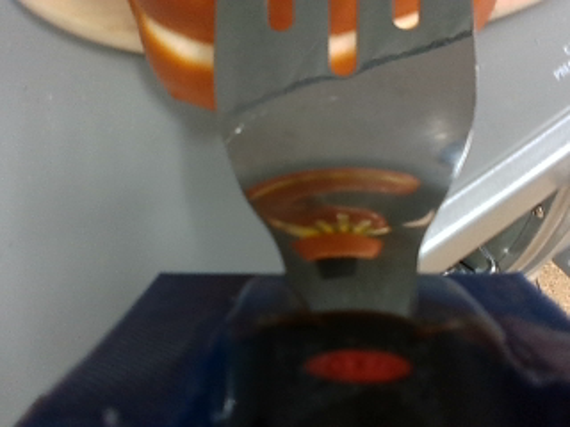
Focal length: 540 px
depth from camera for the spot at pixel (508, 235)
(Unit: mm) 238
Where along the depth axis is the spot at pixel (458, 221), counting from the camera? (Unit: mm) 152
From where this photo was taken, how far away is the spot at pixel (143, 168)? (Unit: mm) 159
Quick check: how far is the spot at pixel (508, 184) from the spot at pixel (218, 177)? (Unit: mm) 83
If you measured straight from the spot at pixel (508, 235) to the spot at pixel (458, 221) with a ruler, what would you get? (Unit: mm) 99
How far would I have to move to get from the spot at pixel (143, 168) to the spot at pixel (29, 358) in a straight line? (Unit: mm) 61
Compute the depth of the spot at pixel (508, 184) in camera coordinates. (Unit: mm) 156
